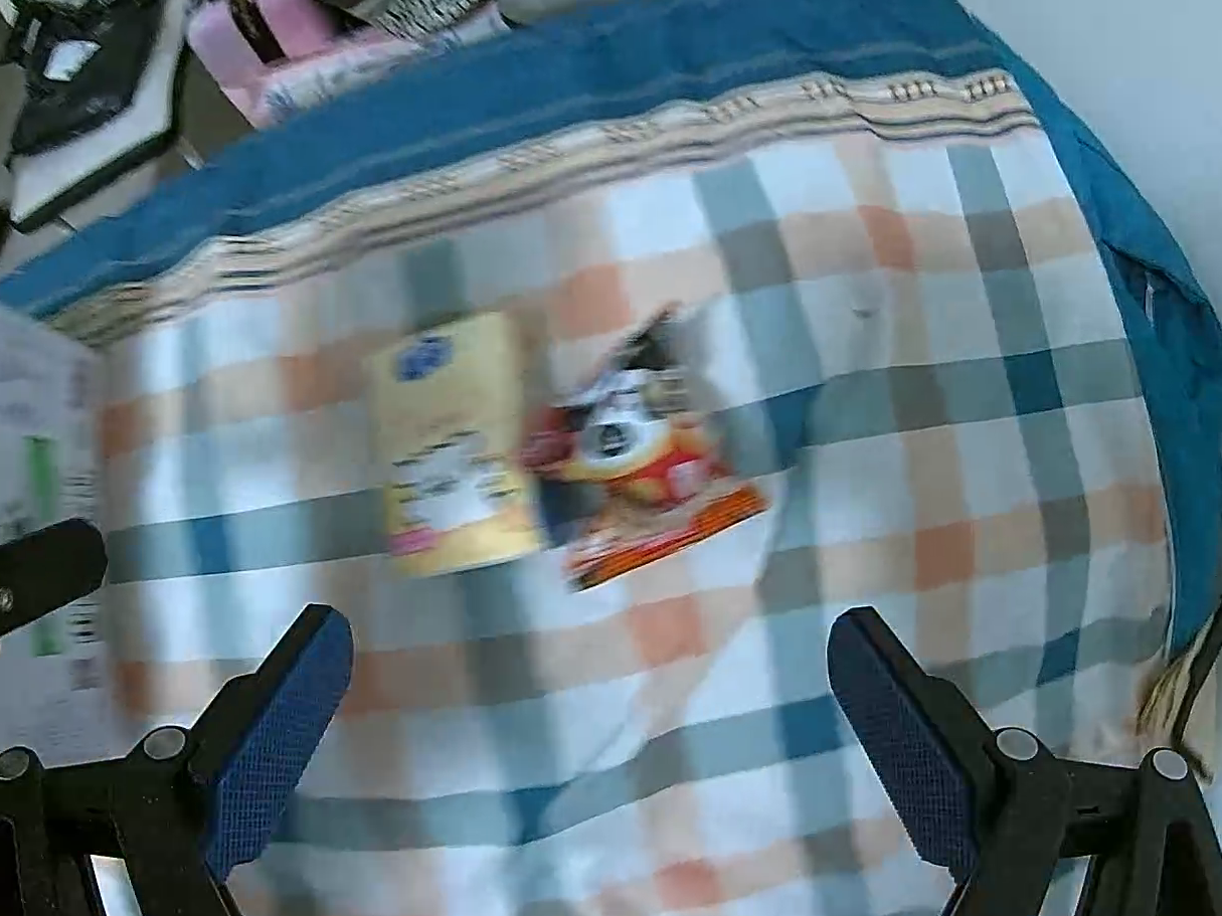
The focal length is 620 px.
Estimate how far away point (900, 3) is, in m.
0.259
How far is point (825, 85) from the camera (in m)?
0.259
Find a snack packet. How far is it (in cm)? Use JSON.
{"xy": [634, 434], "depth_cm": 20.2}
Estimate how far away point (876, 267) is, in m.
0.247
